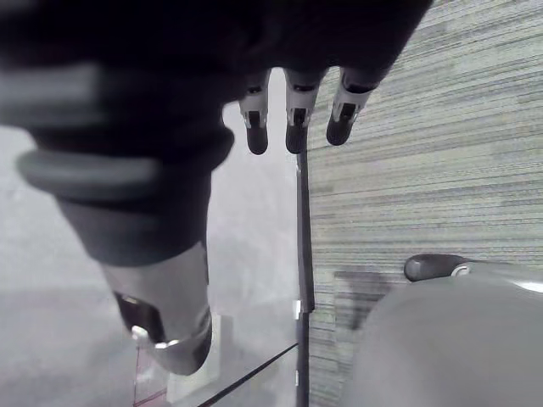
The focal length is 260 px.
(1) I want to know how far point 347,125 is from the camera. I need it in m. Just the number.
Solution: 0.158
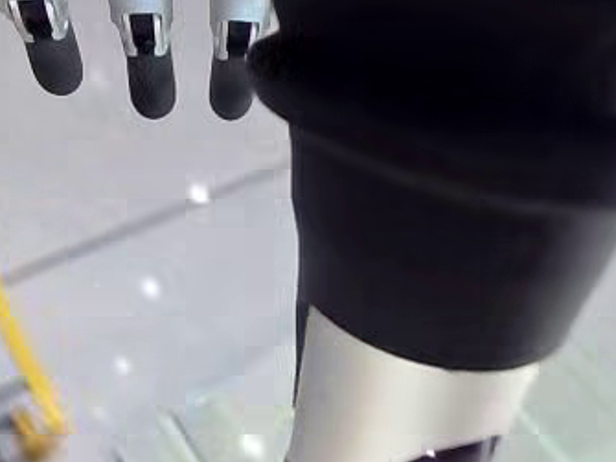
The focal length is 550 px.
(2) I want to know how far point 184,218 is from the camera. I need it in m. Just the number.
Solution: 0.625
